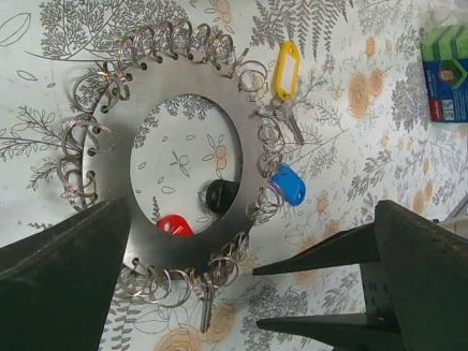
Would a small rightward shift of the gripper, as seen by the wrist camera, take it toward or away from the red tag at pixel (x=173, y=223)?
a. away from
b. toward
a. away from
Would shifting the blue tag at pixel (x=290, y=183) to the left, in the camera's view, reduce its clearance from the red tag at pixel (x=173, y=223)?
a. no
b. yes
b. yes
